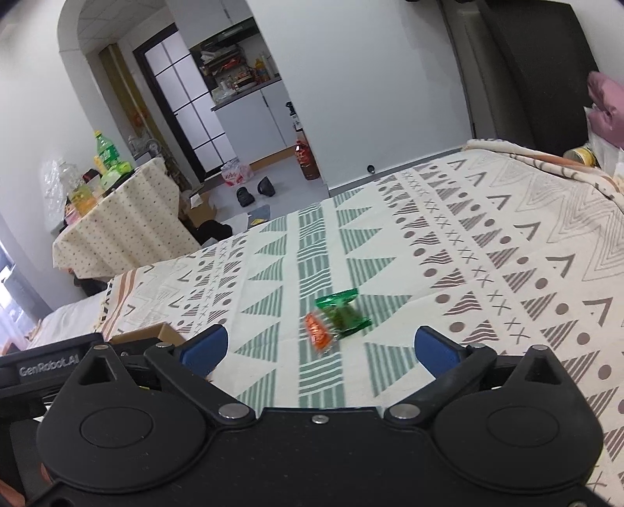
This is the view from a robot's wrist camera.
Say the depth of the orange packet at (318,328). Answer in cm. 33.7cm
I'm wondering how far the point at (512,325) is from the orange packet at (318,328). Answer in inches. 8.7in
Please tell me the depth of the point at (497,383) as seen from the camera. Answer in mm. 76mm
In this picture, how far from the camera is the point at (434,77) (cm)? 122.8cm
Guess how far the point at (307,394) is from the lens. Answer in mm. 292mm
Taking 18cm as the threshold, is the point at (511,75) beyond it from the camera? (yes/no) Yes
